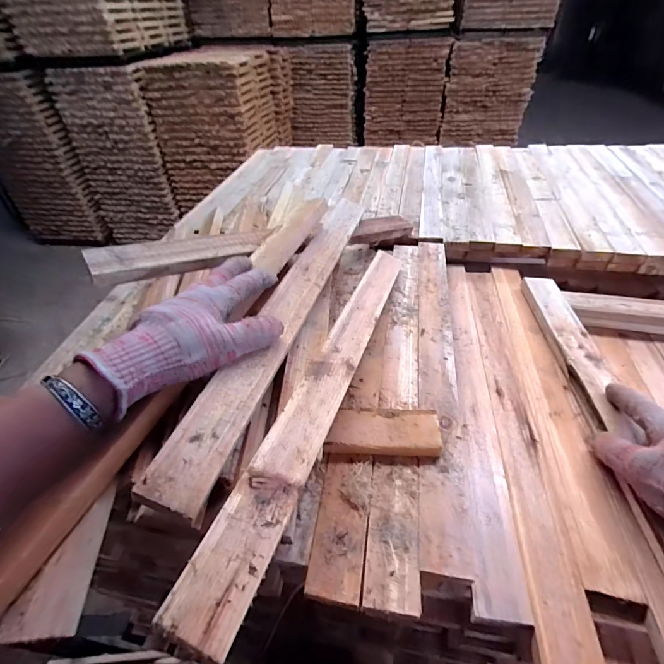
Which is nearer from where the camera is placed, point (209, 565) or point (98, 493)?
point (209, 565)

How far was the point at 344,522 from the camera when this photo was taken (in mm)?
307

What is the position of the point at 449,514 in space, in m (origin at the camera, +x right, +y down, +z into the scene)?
(0.099, 0.153, 0.309)

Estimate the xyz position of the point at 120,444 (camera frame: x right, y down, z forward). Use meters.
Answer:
(-0.158, 0.084, 0.275)

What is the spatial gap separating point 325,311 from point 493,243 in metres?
0.338

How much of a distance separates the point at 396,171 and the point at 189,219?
1.593 ft

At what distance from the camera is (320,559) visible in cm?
28.9

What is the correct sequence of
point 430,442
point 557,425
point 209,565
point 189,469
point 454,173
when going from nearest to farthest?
point 209,565, point 189,469, point 430,442, point 557,425, point 454,173

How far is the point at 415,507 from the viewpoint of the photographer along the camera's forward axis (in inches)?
12.42

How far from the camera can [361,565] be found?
11.25 inches

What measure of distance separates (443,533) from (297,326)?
0.219m

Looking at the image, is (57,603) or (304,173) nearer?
(57,603)

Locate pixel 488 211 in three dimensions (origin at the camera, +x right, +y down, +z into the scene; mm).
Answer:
(291, -225, 686)

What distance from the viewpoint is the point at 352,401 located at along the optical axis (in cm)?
39.5

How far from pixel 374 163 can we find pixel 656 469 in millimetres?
820

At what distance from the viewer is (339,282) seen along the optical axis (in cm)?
55.3

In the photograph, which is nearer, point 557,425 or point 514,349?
point 557,425

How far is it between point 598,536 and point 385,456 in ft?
0.596

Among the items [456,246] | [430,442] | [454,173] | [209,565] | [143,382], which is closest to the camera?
[209,565]

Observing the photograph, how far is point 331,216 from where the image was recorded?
531 millimetres

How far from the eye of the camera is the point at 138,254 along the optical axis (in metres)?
0.382

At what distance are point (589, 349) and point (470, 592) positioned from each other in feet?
1.005

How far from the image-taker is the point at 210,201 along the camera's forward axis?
31.58 inches
